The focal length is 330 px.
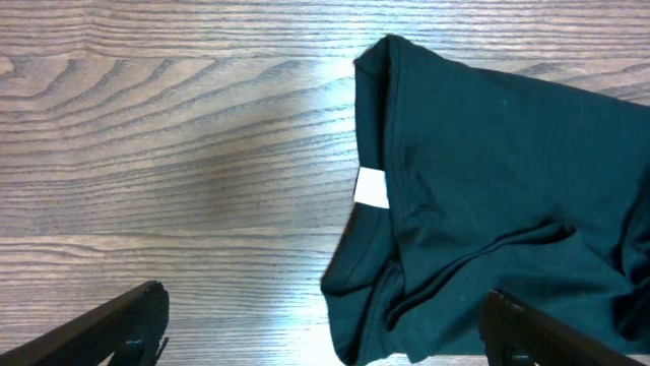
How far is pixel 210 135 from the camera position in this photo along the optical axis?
0.232 m

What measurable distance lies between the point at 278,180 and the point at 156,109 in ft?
0.318

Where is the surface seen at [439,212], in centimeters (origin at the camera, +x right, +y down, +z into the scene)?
(8.3, 2.2, 24.4)

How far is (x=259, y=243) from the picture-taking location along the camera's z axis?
25.0cm

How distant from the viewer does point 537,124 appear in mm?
241

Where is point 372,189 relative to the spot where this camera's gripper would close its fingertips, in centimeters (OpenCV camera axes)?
(3.5, -2.9, 14.8)

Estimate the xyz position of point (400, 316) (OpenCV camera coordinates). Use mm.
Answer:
(57, 101, 251)

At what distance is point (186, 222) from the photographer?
0.243 m

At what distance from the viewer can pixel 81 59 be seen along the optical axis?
0.218m

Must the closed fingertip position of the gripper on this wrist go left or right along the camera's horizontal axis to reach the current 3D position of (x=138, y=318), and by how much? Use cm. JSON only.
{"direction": "left", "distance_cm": 4.6}

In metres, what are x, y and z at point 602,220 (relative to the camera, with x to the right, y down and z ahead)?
(0.215, 0.028, 0.253)

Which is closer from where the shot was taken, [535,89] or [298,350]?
[535,89]

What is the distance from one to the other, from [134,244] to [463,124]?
0.258 metres

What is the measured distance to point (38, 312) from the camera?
0.822ft

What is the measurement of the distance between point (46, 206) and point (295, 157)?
0.600 ft

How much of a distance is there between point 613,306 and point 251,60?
34.2cm

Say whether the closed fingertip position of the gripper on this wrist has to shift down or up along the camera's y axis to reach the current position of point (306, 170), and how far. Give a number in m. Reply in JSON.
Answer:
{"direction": "up", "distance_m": 0.044}

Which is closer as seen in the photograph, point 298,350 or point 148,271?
point 148,271

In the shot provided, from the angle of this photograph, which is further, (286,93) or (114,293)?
(114,293)

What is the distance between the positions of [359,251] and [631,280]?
224mm

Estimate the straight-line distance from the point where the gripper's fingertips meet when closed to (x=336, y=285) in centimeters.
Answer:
16.7

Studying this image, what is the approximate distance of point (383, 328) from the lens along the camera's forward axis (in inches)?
10.21

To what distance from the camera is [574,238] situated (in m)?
0.248

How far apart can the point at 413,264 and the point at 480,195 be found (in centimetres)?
7.2

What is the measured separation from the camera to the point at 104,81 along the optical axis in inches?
8.72
